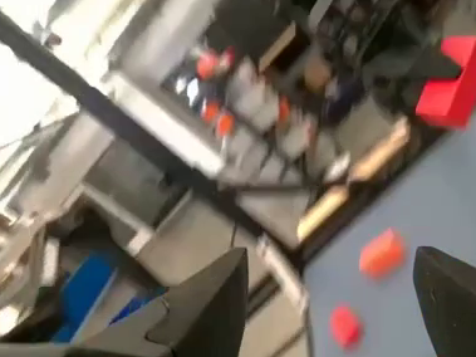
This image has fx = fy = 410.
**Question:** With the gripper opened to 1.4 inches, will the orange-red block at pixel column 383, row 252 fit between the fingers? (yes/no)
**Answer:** No

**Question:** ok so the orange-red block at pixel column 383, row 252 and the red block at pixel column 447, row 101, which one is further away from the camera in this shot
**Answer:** Comparing the red block at pixel column 447, row 101 and the orange-red block at pixel column 383, row 252, the more distant object is the orange-red block.

